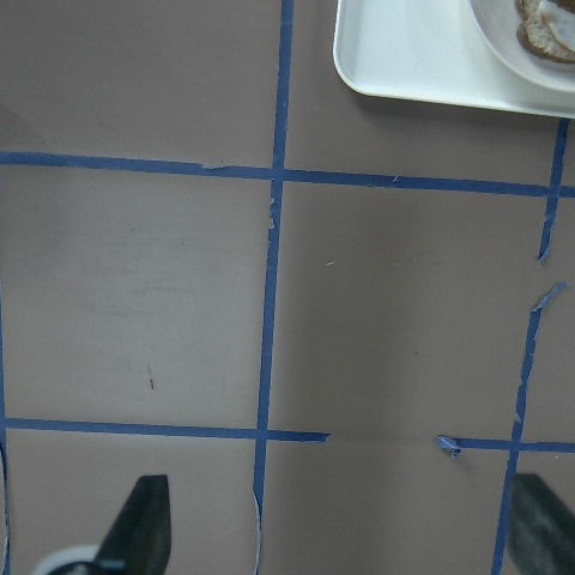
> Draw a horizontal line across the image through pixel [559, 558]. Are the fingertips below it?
no
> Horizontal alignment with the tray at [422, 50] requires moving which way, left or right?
right
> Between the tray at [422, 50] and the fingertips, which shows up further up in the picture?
the tray at [422, 50]
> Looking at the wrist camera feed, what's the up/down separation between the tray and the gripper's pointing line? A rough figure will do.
221 mm up
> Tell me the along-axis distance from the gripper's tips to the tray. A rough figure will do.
319 mm
